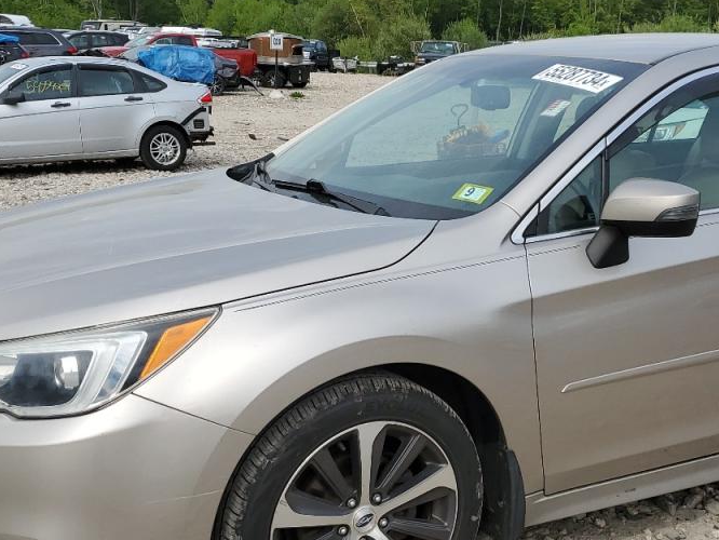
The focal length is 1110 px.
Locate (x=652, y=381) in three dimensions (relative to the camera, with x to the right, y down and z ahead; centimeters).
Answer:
(93, 35, 346)

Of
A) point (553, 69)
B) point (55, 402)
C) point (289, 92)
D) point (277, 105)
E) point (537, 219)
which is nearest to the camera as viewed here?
point (55, 402)

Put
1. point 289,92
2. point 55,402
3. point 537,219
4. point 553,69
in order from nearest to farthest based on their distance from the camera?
point 55,402 → point 537,219 → point 553,69 → point 289,92

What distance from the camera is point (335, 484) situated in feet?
9.96

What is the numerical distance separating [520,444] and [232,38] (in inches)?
1554

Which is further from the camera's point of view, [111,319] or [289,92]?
[289,92]

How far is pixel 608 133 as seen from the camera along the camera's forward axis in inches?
137

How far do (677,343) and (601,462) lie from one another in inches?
17.8

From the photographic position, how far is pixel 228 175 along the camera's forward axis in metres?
4.36

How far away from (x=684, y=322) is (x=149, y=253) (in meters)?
1.66

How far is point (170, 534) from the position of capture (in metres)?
2.84

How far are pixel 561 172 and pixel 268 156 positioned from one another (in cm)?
166

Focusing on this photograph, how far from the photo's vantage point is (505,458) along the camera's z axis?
129 inches

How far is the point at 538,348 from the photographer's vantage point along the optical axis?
3241 mm

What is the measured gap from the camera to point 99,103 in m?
14.9

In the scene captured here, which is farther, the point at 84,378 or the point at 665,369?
the point at 665,369

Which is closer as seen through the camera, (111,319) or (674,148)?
(111,319)

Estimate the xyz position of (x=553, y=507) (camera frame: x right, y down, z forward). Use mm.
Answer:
(609, 746, 3424)

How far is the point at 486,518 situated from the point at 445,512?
31cm

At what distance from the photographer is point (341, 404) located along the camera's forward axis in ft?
9.77

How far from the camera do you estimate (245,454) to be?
2912 millimetres

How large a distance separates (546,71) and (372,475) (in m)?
1.67

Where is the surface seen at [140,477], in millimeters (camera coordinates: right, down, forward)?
(-536, 514, 2782)
